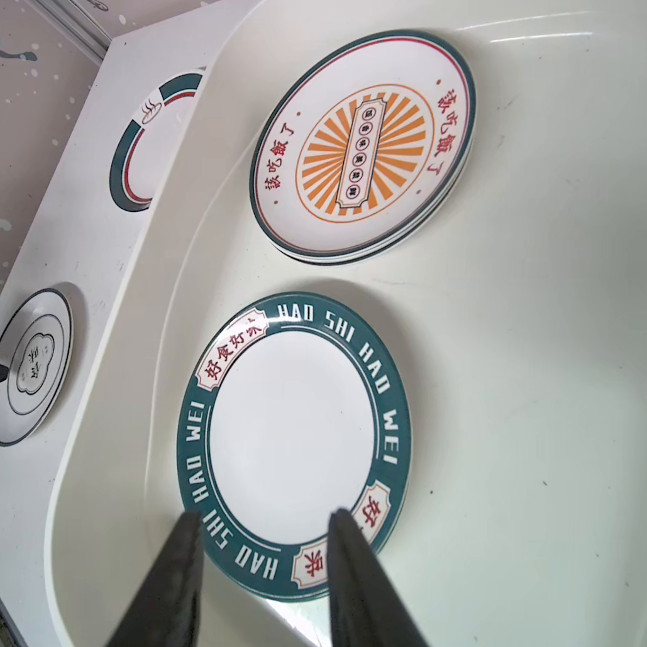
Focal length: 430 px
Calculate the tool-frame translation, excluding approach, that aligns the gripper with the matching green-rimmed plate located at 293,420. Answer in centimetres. right: 2.3, down: 12.5
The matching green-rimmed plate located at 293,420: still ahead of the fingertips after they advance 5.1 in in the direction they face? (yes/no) yes
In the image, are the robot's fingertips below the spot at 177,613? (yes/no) no
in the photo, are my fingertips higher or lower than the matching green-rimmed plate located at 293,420 lower
